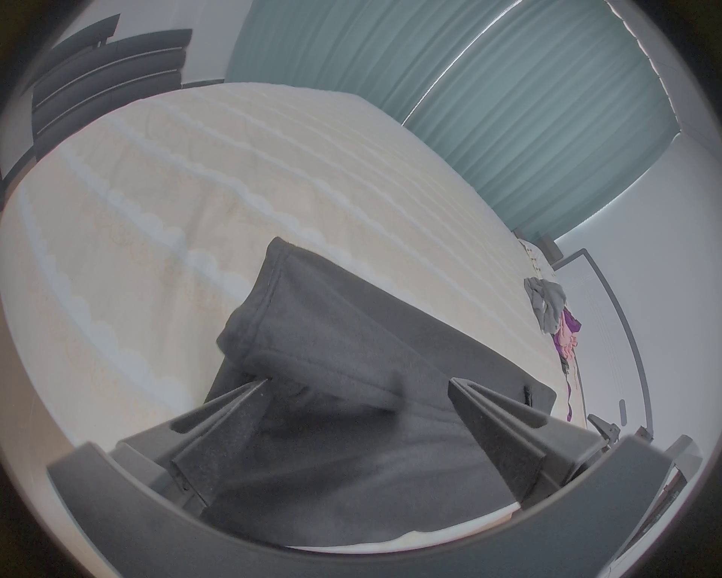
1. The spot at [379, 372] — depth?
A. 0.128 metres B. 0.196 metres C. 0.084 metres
A
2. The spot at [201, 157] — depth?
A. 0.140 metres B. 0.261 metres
A
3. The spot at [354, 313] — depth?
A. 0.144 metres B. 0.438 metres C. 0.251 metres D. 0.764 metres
A
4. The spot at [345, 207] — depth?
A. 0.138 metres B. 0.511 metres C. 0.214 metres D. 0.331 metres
C
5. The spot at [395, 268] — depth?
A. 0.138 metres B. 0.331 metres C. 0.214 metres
C
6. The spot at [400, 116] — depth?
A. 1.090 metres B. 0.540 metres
A
